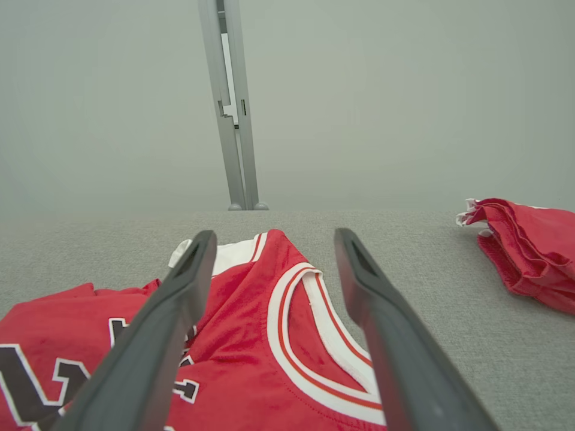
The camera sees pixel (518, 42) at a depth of 59.3 cm.
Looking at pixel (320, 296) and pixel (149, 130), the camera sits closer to pixel (320, 296).
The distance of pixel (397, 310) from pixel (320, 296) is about 20.3 cm.
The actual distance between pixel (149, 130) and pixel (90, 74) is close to 18.2 cm.
